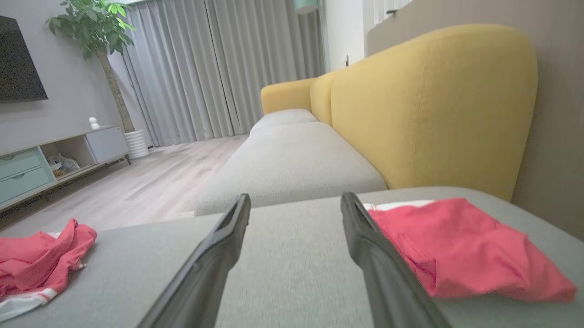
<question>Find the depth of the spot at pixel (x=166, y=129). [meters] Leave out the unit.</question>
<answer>3.58</answer>
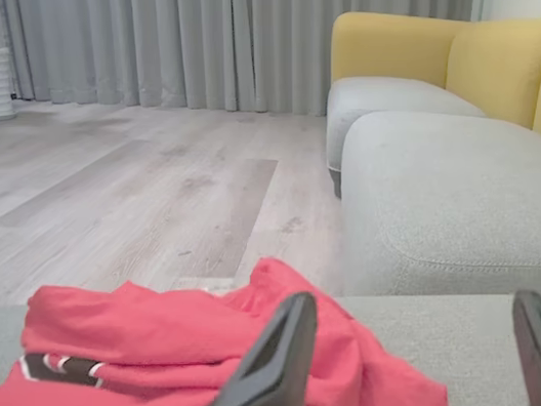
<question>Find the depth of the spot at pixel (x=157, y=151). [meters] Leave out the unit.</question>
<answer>2.47</answer>
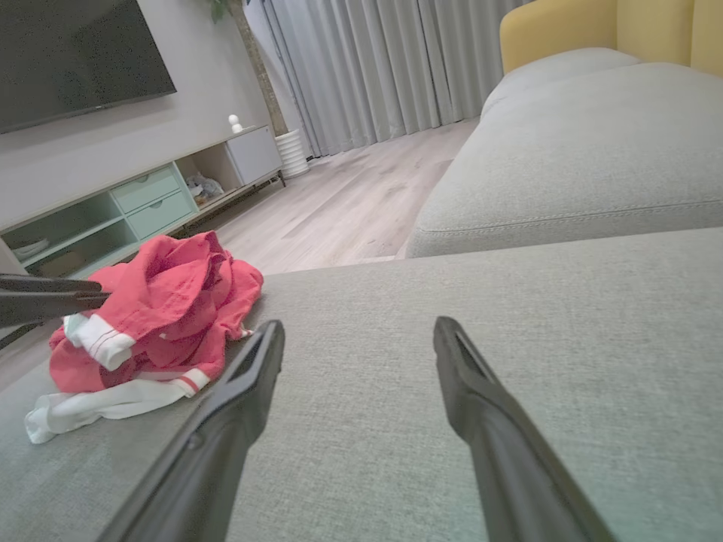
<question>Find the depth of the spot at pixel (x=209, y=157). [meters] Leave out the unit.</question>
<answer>2.62</answer>
